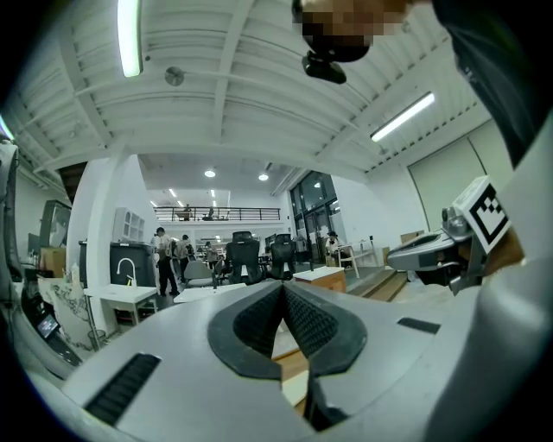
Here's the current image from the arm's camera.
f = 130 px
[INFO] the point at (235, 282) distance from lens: 1784 millimetres
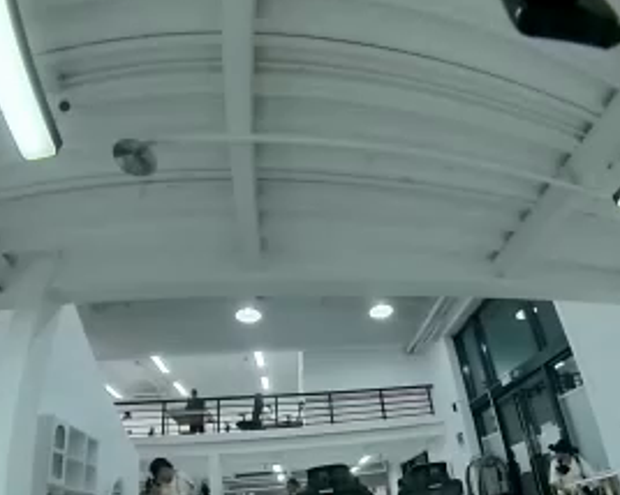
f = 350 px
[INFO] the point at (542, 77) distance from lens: 1544 millimetres
